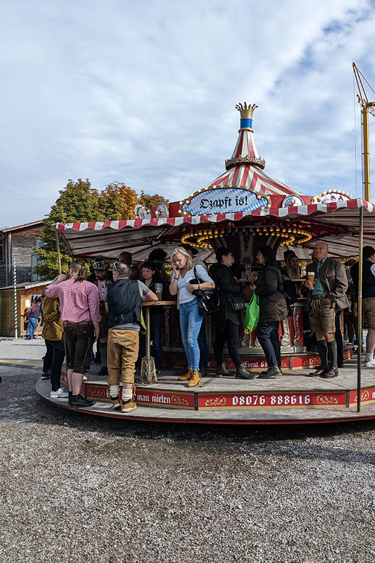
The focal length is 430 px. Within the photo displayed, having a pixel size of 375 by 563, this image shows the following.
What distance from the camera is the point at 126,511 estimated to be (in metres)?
3.14

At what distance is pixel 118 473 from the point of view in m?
3.83

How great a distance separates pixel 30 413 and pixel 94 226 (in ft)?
9.40

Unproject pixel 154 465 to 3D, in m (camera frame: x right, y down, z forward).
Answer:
(-0.31, 1.72, 4.01)

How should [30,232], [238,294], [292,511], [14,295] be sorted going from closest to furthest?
[292,511] → [238,294] → [14,295] → [30,232]

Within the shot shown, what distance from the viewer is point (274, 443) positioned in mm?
4535

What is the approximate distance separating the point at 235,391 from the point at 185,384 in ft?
2.78

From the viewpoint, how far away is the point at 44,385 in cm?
719

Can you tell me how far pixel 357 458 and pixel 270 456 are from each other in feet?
2.68

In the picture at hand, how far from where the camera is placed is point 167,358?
738cm

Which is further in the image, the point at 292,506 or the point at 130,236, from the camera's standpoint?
the point at 130,236

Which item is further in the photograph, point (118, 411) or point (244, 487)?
point (118, 411)

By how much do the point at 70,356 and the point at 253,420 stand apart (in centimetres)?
241

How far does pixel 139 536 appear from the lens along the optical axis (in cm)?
279

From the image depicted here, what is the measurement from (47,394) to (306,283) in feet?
15.1

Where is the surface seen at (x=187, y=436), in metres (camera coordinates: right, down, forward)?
(0.00, 1.75, 4.82)

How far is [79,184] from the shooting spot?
2669 cm

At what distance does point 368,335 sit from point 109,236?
490 cm

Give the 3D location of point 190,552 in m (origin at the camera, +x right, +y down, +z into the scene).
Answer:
(0.02, 1.65, 2.60)

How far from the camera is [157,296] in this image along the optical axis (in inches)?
226

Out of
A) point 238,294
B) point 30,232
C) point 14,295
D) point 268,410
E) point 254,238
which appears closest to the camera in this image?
point 268,410

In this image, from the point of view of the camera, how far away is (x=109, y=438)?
4.82 metres

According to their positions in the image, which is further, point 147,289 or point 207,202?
point 207,202
